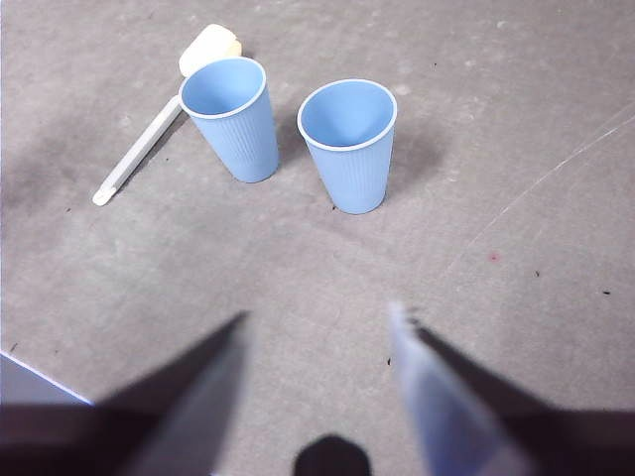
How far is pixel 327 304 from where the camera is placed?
0.397 metres

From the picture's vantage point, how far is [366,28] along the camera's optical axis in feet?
1.960

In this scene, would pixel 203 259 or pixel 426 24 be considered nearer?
pixel 203 259

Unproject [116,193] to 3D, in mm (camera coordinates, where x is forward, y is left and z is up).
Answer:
(505, 235, 48)

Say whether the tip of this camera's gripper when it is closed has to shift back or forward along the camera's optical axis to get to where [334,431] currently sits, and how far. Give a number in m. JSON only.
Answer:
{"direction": "forward", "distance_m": 0.207}

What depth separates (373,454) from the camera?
0.328 metres

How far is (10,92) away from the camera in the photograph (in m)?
0.637

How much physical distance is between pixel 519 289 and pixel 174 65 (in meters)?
0.519

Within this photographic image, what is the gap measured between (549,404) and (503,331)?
60 mm

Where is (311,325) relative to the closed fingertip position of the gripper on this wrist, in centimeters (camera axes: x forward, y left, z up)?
(25.5, 1.2, -5.2)

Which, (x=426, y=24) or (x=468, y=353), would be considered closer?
(x=468, y=353)

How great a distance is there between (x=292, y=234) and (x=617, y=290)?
284 millimetres

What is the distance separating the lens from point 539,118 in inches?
18.52

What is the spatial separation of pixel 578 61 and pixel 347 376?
0.432 metres

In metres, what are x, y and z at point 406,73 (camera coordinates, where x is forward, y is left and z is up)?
(0.539, -0.097, 0.195)

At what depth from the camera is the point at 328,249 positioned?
0.427m

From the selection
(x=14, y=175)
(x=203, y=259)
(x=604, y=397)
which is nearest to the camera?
(x=604, y=397)

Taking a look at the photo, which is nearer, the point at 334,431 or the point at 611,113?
the point at 334,431

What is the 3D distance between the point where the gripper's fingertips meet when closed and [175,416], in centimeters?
6.3

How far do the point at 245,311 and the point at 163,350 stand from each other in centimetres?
7.8

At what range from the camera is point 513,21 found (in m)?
0.558

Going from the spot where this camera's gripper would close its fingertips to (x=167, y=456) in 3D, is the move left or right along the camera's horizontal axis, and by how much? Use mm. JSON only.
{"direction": "left", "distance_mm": 26}

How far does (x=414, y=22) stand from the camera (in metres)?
0.588

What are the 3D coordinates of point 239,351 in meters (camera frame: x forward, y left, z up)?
(0.111, 0.021, -0.029)

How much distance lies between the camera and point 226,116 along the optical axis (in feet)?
1.279

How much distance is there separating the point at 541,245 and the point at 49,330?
459 millimetres

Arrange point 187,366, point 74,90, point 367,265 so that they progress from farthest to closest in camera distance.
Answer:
point 74,90
point 367,265
point 187,366
